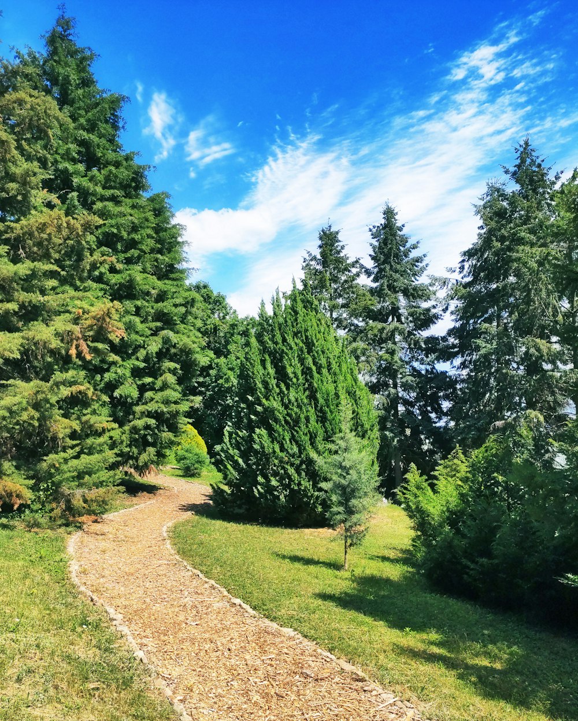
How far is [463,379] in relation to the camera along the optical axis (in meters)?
26.4

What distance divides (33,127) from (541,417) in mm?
20108

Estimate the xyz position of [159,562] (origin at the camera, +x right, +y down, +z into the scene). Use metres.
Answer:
(-2.62, 4.09, 9.44)

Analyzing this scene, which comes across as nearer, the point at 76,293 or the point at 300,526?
the point at 76,293

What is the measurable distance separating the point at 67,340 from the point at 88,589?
21.0ft

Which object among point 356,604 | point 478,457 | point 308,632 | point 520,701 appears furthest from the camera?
point 478,457

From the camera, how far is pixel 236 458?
15.4 meters

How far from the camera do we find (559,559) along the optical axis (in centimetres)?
717

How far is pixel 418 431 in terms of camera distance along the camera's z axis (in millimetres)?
27984

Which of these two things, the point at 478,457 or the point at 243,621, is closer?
the point at 243,621

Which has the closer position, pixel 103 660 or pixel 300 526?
pixel 103 660

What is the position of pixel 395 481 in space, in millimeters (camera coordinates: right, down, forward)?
(6444, 7300, 28234)

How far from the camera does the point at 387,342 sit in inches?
1117

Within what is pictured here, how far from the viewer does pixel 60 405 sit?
39.9ft

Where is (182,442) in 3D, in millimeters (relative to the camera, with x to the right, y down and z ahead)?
(-6377, 4935, 28094)

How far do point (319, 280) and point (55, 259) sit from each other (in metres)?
16.9

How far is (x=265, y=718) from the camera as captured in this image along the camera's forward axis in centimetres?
424

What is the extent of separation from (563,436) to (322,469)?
263 inches

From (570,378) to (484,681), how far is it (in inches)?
675

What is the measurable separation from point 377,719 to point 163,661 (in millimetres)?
2400

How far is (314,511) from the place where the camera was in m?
15.1

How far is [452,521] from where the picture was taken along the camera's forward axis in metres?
10.2

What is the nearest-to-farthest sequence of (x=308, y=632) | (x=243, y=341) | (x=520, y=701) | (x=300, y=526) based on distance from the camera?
1. (x=520, y=701)
2. (x=308, y=632)
3. (x=300, y=526)
4. (x=243, y=341)
